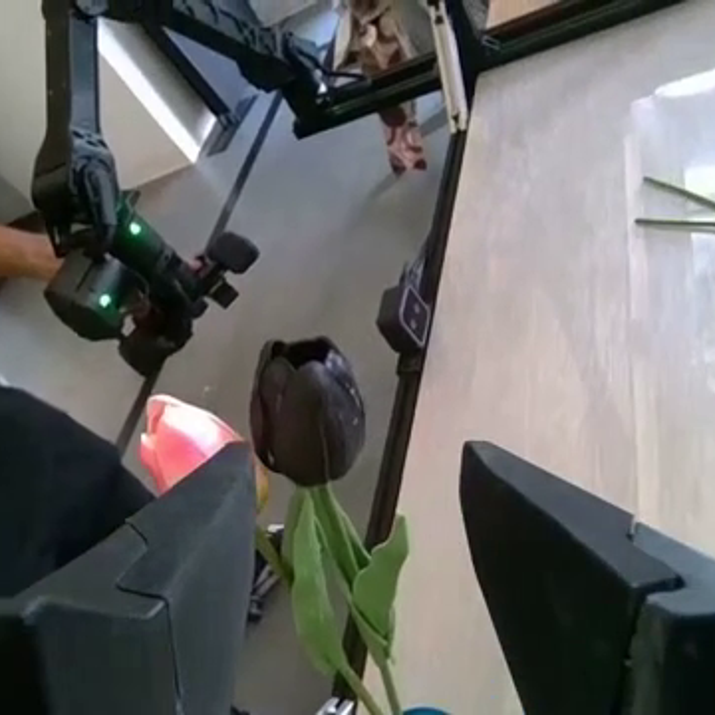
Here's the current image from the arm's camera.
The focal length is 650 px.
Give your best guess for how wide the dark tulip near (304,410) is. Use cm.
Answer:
It's about 3.4 cm across.
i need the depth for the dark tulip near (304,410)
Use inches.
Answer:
Roughly 7.2 in.
